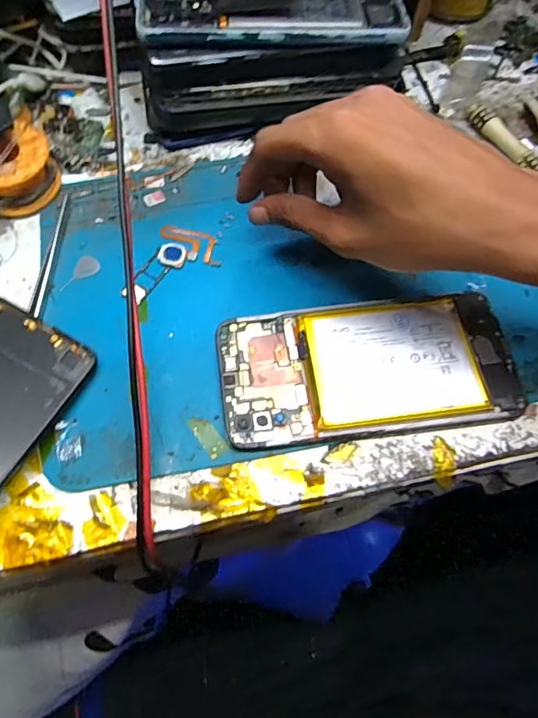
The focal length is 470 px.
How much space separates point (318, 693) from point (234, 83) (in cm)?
51.4

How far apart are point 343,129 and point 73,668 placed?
0.42 meters

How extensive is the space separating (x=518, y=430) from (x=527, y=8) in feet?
1.20

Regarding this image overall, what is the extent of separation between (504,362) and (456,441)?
50 millimetres

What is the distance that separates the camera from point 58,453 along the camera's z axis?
24.1cm

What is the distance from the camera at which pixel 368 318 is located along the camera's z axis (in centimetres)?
26.8

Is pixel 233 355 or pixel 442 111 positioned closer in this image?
pixel 233 355

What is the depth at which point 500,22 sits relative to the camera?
0.37m

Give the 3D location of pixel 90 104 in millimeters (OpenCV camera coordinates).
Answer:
(-133, -189, 330)

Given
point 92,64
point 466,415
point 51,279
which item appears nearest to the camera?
point 466,415

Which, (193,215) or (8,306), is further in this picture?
(193,215)

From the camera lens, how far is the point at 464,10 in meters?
0.37

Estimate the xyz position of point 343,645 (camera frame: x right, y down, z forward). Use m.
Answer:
(0.071, 0.277, 0.497)

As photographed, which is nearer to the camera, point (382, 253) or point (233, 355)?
point (382, 253)

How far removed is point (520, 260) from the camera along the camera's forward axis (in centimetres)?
19.4

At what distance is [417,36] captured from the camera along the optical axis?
1.189 ft

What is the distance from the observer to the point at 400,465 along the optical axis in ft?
0.81

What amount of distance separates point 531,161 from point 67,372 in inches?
12.52

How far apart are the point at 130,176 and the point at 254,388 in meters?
0.17

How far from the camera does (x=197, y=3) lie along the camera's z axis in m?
0.26

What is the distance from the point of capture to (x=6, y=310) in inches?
10.14

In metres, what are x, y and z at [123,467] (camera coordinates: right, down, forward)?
(-0.074, 0.054, 0.240)

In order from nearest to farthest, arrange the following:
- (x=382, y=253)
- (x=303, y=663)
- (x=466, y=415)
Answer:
(x=382, y=253) → (x=466, y=415) → (x=303, y=663)
